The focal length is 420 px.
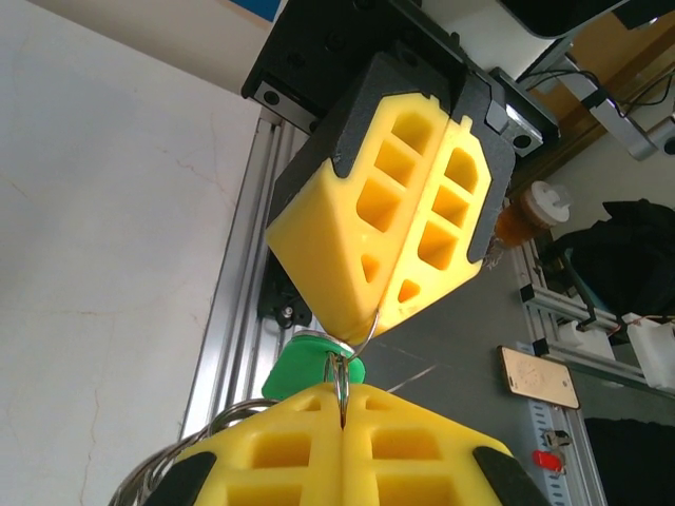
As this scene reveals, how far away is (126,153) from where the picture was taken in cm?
53.7

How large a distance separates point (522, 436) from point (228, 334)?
1.503ft

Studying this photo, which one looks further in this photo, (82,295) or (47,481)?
(82,295)

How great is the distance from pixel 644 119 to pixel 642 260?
1020mm

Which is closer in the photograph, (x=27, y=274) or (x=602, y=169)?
(x=27, y=274)

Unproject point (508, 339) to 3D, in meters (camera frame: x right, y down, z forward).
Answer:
(0.291, 0.149, 0.705)

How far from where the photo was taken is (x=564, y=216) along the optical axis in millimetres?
763

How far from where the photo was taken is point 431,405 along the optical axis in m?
0.563

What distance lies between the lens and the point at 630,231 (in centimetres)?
144.1

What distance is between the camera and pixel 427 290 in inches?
4.02

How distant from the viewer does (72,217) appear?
0.462 m

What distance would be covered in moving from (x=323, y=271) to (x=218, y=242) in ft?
1.512

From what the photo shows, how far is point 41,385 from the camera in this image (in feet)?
1.223

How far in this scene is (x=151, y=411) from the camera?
403 millimetres

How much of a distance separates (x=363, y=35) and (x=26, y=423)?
1.377 ft

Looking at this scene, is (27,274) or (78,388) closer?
(78,388)

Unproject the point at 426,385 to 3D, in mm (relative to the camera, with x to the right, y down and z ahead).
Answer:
(123, 185, 576)
